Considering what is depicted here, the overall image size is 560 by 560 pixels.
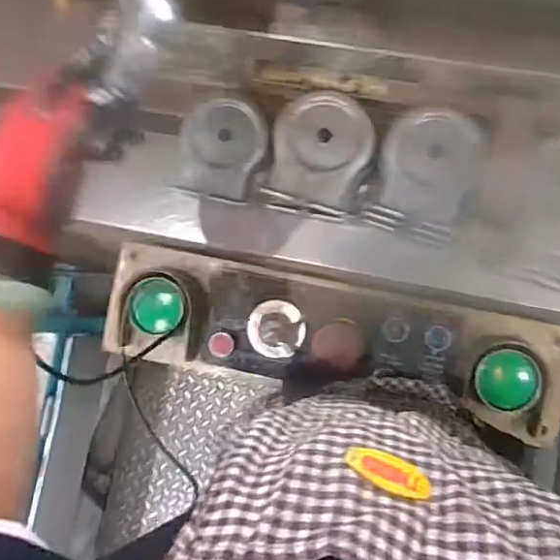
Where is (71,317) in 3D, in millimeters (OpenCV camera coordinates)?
(-416, 75, 1143)

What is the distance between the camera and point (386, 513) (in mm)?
256

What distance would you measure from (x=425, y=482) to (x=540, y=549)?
0.06 meters

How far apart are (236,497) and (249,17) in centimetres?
45.0

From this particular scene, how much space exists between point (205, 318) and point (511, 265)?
14.72 inches

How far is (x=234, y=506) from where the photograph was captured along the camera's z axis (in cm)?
25.7

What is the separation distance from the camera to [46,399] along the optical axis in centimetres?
111.6

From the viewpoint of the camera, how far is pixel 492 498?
290 millimetres

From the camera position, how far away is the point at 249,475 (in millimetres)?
283

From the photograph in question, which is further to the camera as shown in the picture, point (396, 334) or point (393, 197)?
point (396, 334)

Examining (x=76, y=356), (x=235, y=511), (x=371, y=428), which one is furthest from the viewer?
(x=76, y=356)

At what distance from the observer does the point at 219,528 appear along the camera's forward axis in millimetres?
245

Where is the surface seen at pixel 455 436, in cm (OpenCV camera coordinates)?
(12.7, 11.2, 37.7)

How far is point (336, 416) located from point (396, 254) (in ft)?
0.96

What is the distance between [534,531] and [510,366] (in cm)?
34.1

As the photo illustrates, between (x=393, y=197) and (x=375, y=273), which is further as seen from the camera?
(x=375, y=273)

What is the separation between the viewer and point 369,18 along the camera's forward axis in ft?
1.57

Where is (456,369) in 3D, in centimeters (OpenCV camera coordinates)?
(20.4, 10.3, 60.0)

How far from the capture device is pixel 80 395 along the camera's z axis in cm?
115.3

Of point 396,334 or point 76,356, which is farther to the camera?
point 76,356

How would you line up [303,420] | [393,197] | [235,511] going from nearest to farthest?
[235,511], [303,420], [393,197]

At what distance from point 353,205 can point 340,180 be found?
1.57 inches

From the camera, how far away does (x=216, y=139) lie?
24.78 inches
